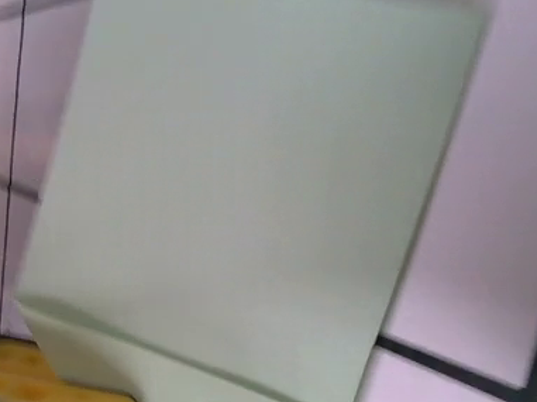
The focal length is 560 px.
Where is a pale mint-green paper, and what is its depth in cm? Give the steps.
Location: (255, 133)
Endpoints: (35, 229), (380, 321)
Apparent span = √((380 - 35)² + (321 - 229)²) = 357 px
Real span ≈ 9.2 cm
Depth = focal length × real span / apparent span = 560 × 9.2 / 357 = 14.4 cm
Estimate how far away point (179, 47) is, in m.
0.136
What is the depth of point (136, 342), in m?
0.145
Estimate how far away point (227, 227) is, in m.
0.139
